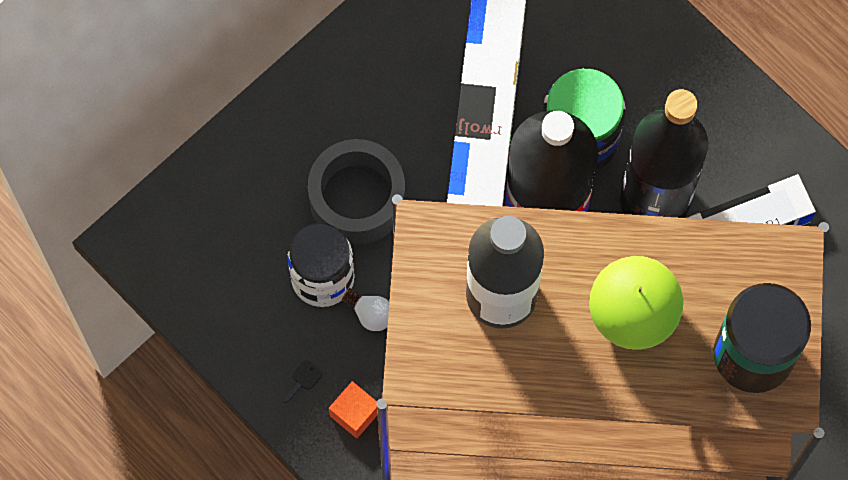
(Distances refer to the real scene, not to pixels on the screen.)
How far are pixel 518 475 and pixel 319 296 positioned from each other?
28.1 centimetres

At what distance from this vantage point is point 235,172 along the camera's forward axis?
2.794 meters

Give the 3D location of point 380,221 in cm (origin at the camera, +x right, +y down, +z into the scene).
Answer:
(-4.6, -2.0, 272.7)

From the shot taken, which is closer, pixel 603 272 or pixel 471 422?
pixel 603 272

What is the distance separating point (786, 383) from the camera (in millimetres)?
2327

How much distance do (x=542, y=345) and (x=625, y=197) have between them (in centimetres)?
43.6

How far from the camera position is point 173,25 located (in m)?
2.763

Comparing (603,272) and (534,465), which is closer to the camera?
(603,272)

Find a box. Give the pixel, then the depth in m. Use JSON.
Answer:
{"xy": [487, 102], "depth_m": 2.605}

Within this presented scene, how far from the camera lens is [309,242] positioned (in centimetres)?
266.6

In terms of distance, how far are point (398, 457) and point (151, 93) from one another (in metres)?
0.510

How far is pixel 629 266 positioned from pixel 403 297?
21.4cm

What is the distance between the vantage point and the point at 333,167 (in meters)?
2.771

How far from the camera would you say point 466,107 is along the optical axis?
8.543 ft

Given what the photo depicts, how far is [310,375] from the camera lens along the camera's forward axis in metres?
2.724

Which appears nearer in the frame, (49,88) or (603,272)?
(603,272)

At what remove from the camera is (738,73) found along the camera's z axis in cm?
282.7

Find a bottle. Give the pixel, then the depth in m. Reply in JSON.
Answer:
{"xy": [504, 272], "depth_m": 2.202}

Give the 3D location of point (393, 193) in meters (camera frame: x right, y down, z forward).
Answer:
(-0.032, -0.049, 2.736)
